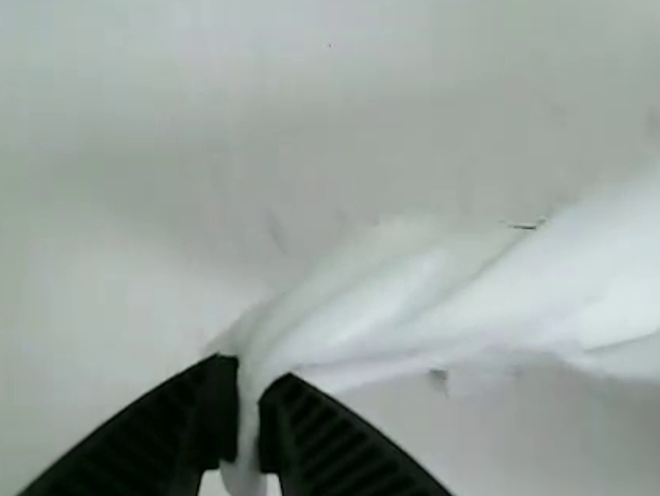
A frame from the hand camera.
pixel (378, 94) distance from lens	11 inches
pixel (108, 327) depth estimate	11 inches
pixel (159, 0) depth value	11 inches
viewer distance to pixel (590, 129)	11 inches
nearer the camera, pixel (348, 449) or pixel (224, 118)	pixel (348, 449)
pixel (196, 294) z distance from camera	11 inches
